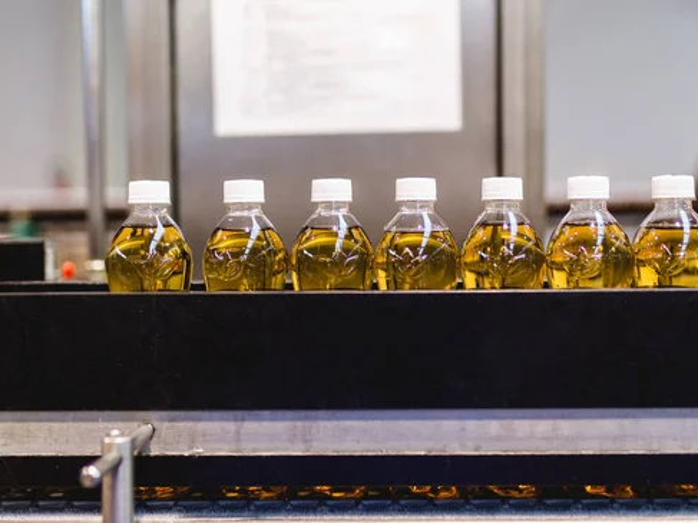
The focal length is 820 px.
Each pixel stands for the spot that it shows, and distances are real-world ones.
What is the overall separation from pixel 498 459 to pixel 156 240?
41cm

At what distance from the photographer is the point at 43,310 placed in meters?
0.75

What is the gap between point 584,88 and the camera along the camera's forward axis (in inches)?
191

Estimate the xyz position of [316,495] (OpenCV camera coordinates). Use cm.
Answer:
(-3, 23, 80)

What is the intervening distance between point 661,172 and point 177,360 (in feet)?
15.4

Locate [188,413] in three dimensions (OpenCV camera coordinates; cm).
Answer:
(-15, 14, 76)

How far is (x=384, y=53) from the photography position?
139cm

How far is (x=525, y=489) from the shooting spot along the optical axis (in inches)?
31.4

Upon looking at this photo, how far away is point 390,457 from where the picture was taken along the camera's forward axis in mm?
750

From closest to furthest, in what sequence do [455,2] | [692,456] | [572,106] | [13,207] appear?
[692,456] < [455,2] < [13,207] < [572,106]

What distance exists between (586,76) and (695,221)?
4244mm

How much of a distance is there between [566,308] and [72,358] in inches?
17.9

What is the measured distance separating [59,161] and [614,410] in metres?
4.29

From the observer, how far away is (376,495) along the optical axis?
0.80m

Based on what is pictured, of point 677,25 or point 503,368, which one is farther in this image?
point 677,25

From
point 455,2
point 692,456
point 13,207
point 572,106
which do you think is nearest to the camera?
point 692,456

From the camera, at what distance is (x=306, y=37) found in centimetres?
139

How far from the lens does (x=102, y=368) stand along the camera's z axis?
0.76 meters

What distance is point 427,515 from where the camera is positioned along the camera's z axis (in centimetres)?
76

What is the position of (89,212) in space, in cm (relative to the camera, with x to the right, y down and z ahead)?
(-46, -9, 144)

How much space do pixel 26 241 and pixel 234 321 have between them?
0.43 metres

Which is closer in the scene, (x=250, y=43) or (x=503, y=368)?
(x=503, y=368)

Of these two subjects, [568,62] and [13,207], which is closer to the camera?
[13,207]
